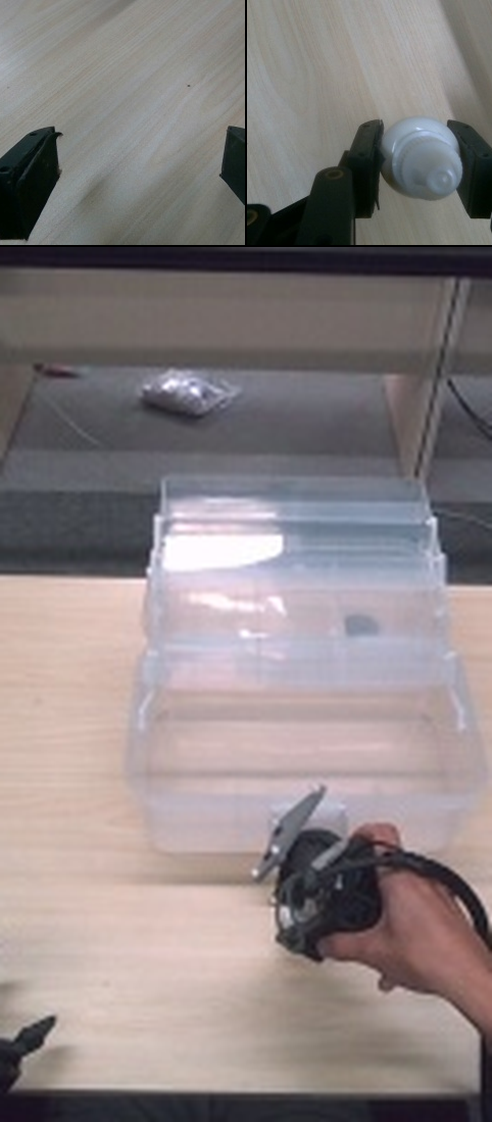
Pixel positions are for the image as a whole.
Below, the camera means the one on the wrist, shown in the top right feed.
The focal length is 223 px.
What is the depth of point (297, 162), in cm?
14.8
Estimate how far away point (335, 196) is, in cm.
6.0
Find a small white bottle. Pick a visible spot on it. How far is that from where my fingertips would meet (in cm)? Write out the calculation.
Where the fingertips would meet: pixel (410, 135), depth ≈ 11.2 cm
Small white bottle: pixel (420, 156), depth ≈ 7.3 cm
Ahead = object depth − fingertip depth = 7.3 − 11.2 = -3.9 cm
Right of the fingertips ≈ 0.0 cm
Down from the fingertips ≈ 0.5 cm
Straight-line distance = √(ahead² + right² + down²) = √((-3.9)² + 0.0² + 0.5²) = 3.9 cm
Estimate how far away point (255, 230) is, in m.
0.051
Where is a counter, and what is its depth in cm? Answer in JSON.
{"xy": [303, 77], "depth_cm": 15.1}
